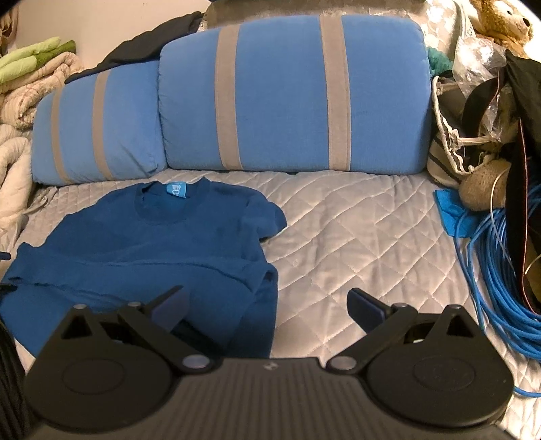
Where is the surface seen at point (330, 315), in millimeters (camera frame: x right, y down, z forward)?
(67, 95, 261)

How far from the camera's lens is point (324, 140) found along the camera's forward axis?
0.45m

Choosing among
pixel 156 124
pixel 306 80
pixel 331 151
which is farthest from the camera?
pixel 156 124

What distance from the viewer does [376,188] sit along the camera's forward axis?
428 millimetres

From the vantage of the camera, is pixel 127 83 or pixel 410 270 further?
pixel 127 83

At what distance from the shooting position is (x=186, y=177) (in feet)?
1.78

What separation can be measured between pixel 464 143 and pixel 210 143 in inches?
19.75

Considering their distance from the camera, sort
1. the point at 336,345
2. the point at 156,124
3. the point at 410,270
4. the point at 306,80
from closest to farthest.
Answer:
the point at 336,345 < the point at 410,270 < the point at 306,80 < the point at 156,124

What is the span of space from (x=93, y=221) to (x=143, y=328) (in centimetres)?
48.1

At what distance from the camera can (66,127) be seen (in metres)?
0.51

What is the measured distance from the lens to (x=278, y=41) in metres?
0.38

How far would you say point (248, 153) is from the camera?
1.624 ft

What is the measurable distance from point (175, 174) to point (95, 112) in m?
0.31

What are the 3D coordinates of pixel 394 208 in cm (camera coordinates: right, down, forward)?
(21.0, -3.5, 38.5)

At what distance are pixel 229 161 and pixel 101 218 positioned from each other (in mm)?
296

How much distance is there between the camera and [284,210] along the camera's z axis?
41.3 cm

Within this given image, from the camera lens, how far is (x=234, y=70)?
422 mm

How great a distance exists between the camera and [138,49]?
0.47m

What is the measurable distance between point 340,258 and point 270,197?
182 mm

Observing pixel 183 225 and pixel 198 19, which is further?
pixel 198 19

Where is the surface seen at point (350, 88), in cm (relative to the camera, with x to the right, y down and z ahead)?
(14.8, -25.5, 38.9)

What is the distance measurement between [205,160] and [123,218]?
21.7cm

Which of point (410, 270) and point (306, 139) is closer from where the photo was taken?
point (410, 270)
